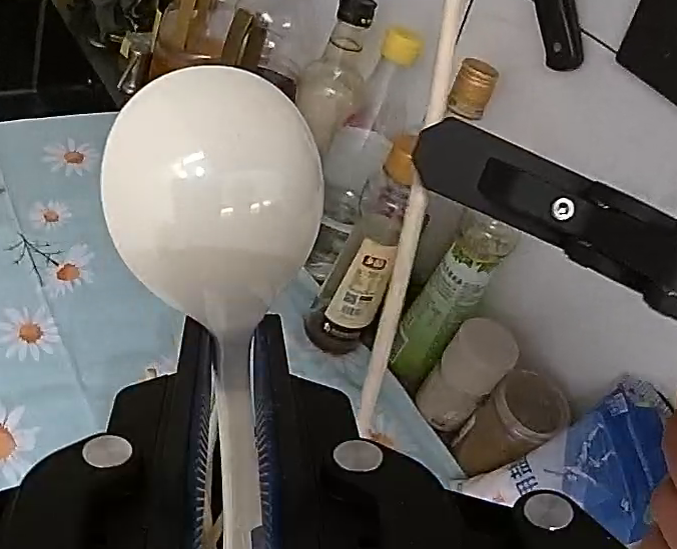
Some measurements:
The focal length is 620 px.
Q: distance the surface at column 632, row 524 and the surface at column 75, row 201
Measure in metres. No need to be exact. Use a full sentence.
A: A straight line from the surface at column 632, row 524 to the surface at column 75, row 201 would be 0.56 metres long.
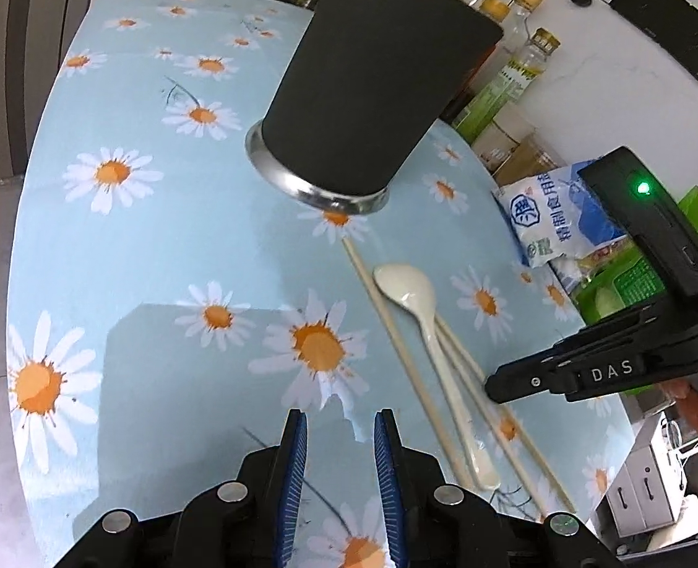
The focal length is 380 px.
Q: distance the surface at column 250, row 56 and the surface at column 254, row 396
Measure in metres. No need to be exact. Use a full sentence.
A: A straight line from the surface at column 250, row 56 to the surface at column 254, row 396 would be 0.38 metres long.
